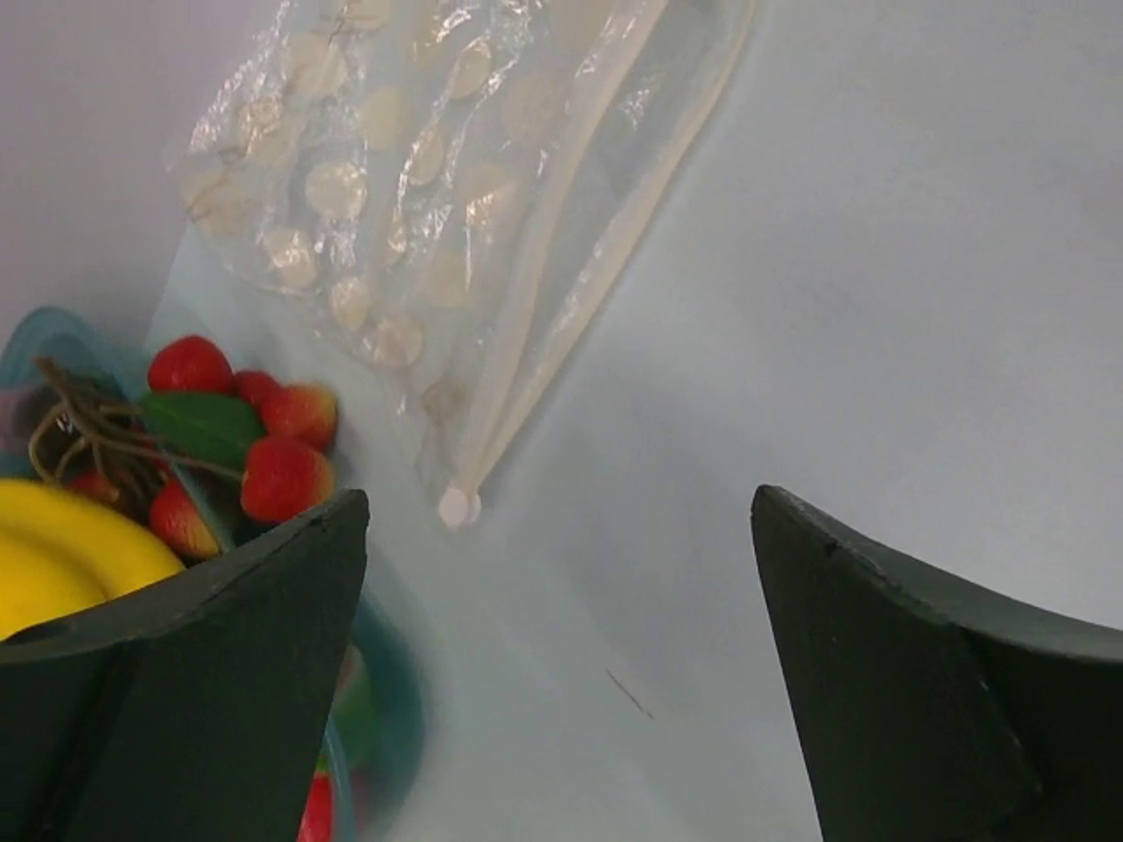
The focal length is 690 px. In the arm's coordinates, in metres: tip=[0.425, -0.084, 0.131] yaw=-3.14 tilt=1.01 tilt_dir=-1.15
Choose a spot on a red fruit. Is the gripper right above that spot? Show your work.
Red fruit: at (193, 363)
Where the gripper would land: (735, 477)
Gap right in the image ≈ -0.240 m
Gap up in the image ≈ 0.049 m
Image right, in the arm's axes = (cos(yaw), sin(yaw)) = (cos(-3.14), sin(-3.14)) = (-1.000, -0.002)
Image up, in the arm's axes = (-sin(yaw), cos(yaw)) = (0.002, -1.000)
Move = gap right × image right + gap up × image up = -0.240 × (-1.000, -0.002) + 0.049 × (0.002, -1.000) = (0.240, -0.049) m
New position = tip + move = (0.425, -0.084) + (0.240, -0.049) = (0.665, -0.133) m
Distance to move = √(0.240² + (-0.049)²) = 0.245 m
Lined up (within 0.02 m)? 0.245 ≥ 0.02, so no
